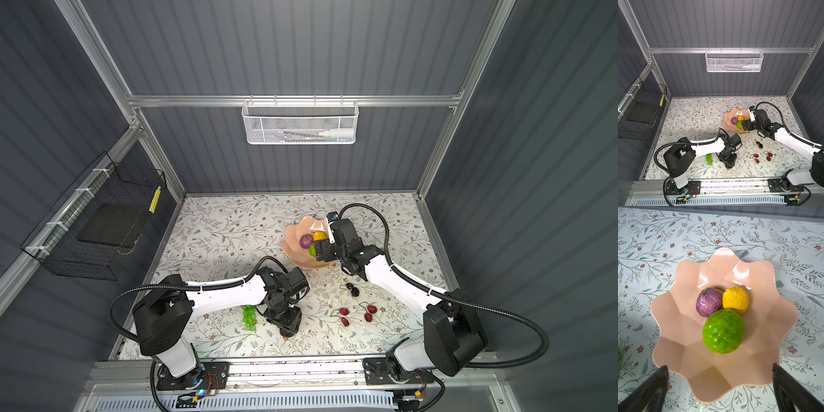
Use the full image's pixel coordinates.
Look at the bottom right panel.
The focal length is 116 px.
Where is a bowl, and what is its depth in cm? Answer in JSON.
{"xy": [673, 313], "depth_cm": 24.2}
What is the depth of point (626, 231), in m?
0.426
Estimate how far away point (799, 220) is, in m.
0.327
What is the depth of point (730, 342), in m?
0.174
